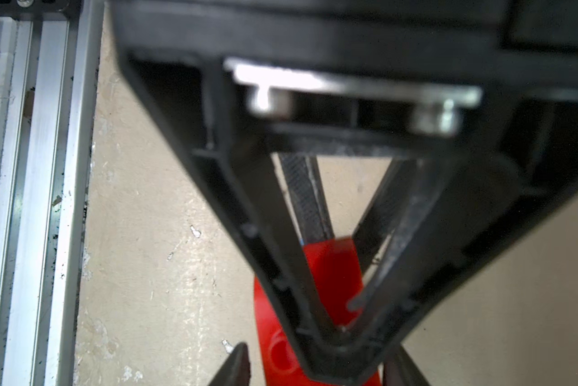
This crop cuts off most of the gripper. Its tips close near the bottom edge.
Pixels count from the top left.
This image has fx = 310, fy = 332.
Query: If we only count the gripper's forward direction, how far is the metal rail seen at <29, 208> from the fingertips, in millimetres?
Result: 137
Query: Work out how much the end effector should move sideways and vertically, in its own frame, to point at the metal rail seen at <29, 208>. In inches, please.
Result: 8.6 left and 0.9 down
